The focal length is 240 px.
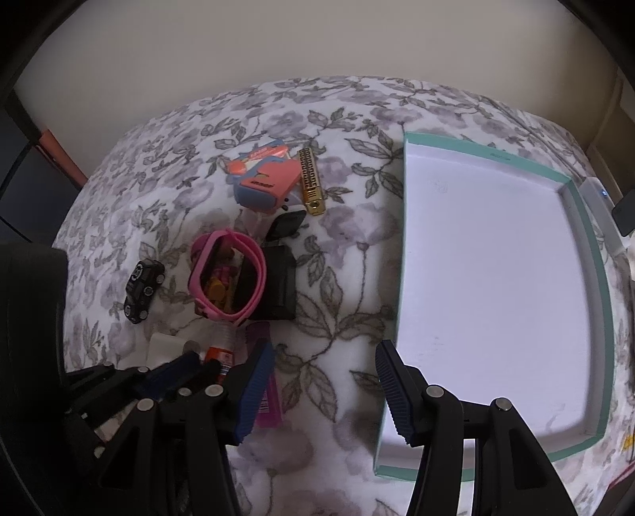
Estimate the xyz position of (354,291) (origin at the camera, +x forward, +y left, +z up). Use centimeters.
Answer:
(18.6, -2.5, -0.9)

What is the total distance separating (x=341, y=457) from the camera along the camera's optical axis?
0.139 m

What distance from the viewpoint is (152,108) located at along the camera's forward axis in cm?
46.4

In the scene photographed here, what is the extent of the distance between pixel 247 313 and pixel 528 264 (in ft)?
0.772

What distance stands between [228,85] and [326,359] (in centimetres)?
60.0

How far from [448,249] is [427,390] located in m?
0.143

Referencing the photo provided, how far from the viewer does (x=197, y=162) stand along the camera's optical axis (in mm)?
299

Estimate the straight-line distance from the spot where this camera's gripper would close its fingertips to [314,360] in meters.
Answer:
0.047

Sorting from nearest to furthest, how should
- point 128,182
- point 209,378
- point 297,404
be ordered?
1. point 209,378
2. point 297,404
3. point 128,182

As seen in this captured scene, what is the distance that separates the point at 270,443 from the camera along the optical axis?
0.150 metres

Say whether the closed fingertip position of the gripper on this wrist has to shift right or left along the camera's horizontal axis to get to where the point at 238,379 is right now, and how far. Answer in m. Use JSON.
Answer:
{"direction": "left", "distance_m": 0.033}

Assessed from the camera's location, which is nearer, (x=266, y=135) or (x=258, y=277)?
(x=258, y=277)

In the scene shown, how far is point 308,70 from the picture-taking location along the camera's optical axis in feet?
1.146

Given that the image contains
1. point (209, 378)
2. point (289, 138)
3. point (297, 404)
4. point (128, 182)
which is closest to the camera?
point (209, 378)

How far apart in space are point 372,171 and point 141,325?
0.295 metres

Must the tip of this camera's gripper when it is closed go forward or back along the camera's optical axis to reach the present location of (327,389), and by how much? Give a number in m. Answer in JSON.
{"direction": "forward", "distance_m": 0.032}

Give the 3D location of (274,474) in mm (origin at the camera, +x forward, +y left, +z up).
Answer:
(139, 36, -147)

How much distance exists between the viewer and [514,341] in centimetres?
14.3

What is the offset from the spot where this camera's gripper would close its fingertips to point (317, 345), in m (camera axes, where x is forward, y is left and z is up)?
(0.046, 0.004, -0.012)

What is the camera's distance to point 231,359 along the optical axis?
0.165 metres

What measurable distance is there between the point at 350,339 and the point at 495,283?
12.9 centimetres

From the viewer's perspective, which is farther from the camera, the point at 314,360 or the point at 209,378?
the point at 314,360

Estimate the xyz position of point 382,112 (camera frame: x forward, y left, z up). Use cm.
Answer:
(27.2, -8.3, 23.0)

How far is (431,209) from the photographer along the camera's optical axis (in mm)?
199

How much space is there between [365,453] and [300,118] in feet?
1.272

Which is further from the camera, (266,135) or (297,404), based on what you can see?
(266,135)

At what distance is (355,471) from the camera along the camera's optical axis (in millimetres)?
133
